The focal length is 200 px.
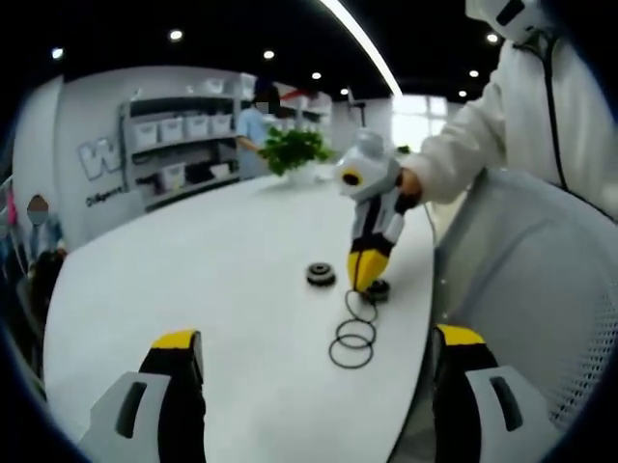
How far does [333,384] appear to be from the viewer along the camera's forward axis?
0.149m

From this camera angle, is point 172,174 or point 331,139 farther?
point 331,139

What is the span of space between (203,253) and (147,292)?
0.512 feet

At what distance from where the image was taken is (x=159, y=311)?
22.6 centimetres

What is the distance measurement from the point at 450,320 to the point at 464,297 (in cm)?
3.5

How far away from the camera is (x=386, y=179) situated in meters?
0.232

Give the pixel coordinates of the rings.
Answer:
(352, 345)

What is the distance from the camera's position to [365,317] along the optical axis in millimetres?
223

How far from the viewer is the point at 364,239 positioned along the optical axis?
25.5 cm

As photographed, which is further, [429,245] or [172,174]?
[172,174]

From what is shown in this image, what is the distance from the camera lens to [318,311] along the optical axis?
9.46 inches

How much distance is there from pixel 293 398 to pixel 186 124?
244.8cm

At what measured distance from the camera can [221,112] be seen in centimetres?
230.1

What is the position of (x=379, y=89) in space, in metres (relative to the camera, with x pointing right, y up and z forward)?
(1.639, 3.633, 3.929)

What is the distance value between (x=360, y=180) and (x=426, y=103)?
16.926 feet

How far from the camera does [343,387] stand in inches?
5.70

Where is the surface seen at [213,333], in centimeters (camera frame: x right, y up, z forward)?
(-11.8, -11.5, 20.4)

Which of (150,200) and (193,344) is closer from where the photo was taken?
(193,344)
